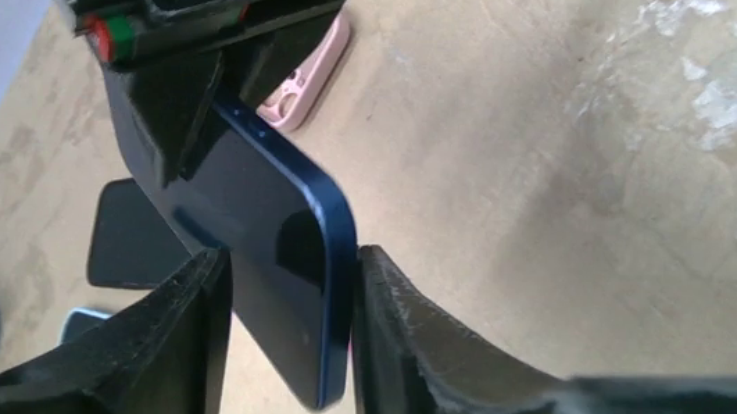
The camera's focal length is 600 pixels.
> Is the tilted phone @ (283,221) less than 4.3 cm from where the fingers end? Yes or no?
yes
